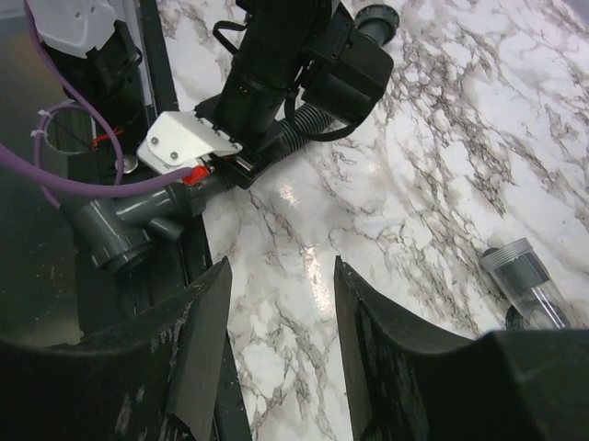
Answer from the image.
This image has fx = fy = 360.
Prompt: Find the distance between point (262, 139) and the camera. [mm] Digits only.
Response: 355

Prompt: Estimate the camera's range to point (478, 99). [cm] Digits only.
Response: 55

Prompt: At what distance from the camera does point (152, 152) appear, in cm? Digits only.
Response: 29

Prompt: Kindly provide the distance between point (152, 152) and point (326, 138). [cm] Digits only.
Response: 18

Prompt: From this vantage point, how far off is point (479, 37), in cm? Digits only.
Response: 60

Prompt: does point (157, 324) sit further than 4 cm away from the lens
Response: Yep

